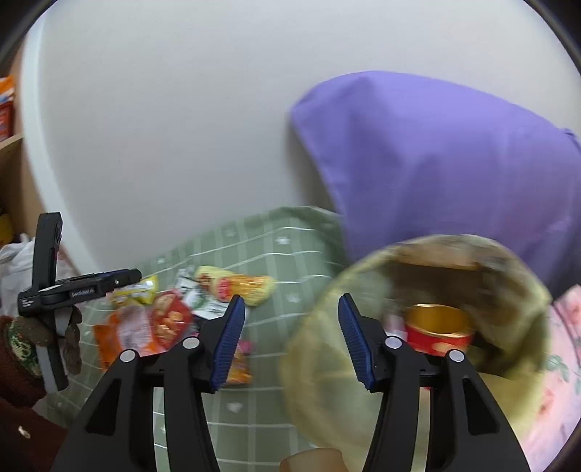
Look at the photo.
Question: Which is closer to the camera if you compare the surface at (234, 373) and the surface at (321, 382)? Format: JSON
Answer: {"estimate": "surface at (321, 382)"}

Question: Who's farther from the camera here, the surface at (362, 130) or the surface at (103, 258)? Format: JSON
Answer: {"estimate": "surface at (103, 258)"}

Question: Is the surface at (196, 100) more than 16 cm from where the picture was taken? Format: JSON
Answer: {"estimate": true}

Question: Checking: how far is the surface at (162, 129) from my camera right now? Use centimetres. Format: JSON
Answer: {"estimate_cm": 29.8}

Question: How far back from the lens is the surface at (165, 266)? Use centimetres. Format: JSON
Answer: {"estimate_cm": 42.4}

